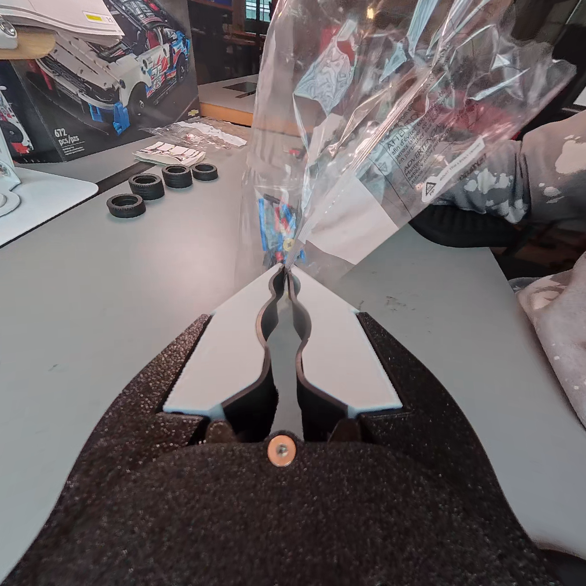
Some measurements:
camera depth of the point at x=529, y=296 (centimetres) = 29.3
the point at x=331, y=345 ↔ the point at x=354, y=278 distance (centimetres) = 22.6
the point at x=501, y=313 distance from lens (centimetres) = 28.3
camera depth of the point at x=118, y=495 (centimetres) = 4.5
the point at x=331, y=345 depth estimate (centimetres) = 8.3
